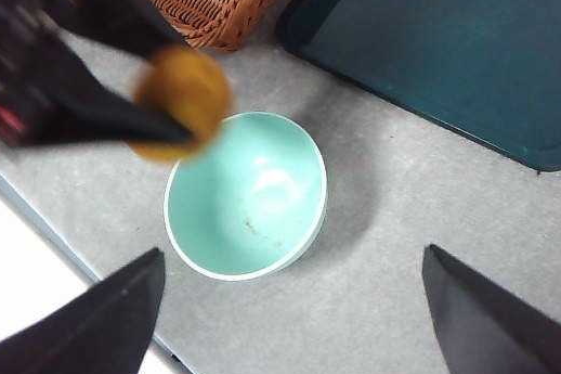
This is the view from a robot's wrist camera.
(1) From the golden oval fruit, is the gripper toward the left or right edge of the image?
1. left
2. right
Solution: 2
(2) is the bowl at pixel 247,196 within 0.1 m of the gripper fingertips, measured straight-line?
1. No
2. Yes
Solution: 1
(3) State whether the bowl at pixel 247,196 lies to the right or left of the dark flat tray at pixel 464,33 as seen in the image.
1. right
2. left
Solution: 2
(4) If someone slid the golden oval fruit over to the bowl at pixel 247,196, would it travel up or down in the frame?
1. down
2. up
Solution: 1
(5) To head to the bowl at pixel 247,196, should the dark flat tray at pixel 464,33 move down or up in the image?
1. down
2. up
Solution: 1
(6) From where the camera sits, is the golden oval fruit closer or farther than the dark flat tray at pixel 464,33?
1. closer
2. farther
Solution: 1
